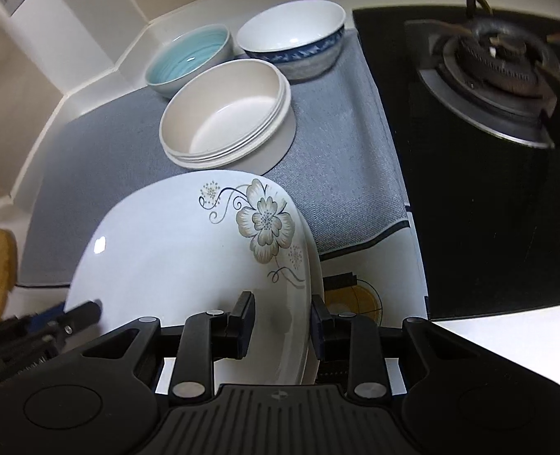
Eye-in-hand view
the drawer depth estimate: not in view
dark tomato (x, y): not in frame
straight-line distance the surface at (383, 366) to the surface at (447, 154): 21 centimeters
